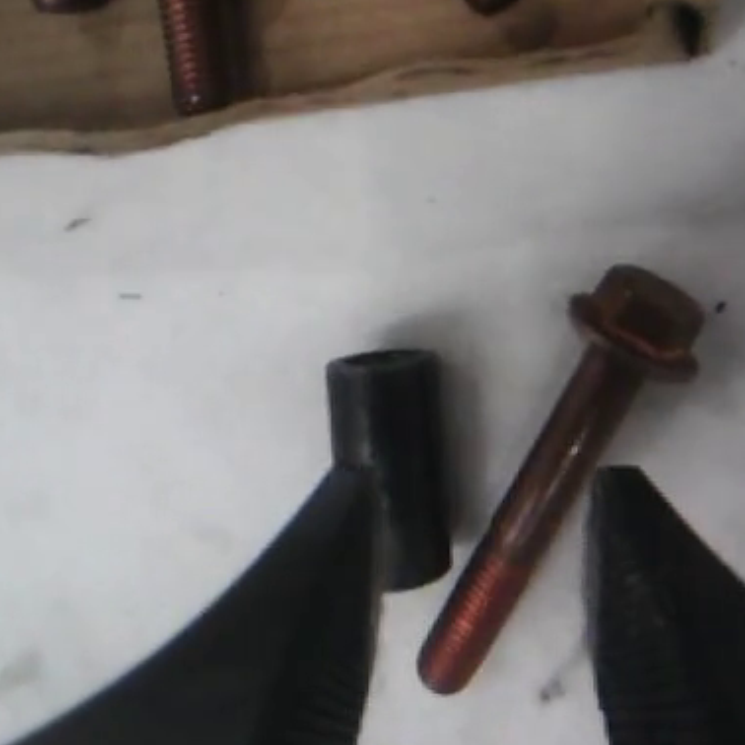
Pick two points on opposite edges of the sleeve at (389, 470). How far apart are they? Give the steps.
Actual span ≈ 3.7 cm
Edges: (382, 349), (397, 589)
Span in pixels = √((397 - 382)² + (589 - 349)²) = 240 px
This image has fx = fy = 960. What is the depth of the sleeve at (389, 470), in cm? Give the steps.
Depth = focal length × actual span / span in pixels = 960 × 3.7 / 240 = 14.8 cm
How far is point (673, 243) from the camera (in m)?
0.145
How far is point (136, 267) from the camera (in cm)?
17.5
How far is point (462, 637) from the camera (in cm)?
15.3
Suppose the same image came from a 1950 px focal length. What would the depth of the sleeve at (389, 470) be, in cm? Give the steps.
Depth = focal length × actual span / span in pixels = 1950 × 3.7 / 240 = 30.1 cm
